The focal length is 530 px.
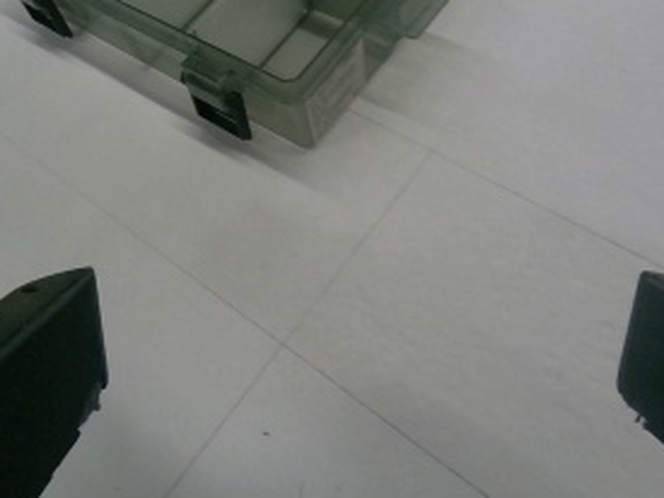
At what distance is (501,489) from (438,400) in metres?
0.031

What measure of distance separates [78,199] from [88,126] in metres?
0.038

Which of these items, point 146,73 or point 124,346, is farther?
point 146,73

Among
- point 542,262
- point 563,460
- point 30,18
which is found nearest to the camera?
point 563,460

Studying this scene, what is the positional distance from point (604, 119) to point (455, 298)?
0.092 meters

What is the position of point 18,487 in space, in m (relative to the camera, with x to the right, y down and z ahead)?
(-0.039, 0.030, 0.063)

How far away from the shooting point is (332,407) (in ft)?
0.554

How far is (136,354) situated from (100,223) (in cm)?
5.9

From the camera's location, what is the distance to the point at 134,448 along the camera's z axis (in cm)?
17.0

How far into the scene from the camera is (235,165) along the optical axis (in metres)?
0.212

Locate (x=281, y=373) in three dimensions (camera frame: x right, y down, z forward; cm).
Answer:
(-1.7, 4.2, 17.5)

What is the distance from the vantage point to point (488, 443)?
160mm

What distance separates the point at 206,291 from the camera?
0.625ft

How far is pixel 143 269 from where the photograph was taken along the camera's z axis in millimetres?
197

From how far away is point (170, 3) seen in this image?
0.232 metres

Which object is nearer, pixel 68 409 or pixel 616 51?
pixel 68 409

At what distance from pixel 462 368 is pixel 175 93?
0.550 feet

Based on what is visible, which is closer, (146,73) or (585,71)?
(585,71)

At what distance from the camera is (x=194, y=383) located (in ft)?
0.580

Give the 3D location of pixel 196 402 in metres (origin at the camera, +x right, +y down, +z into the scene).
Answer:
(-0.046, 0.052, 0.174)

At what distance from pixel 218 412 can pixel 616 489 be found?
0.122 m

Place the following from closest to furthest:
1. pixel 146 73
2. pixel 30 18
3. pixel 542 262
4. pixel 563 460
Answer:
1. pixel 563 460
2. pixel 542 262
3. pixel 146 73
4. pixel 30 18

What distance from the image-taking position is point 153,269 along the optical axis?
0.196 m
